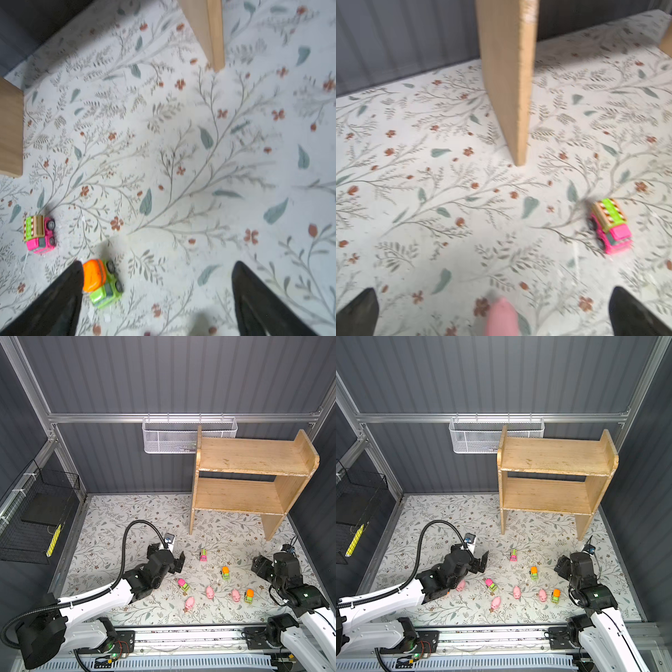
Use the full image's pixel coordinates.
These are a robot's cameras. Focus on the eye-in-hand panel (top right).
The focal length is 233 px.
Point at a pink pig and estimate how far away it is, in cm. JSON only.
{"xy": [501, 332], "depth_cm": 20.2}
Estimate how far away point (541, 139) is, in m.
0.365
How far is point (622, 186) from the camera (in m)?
0.309
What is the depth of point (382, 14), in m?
0.433
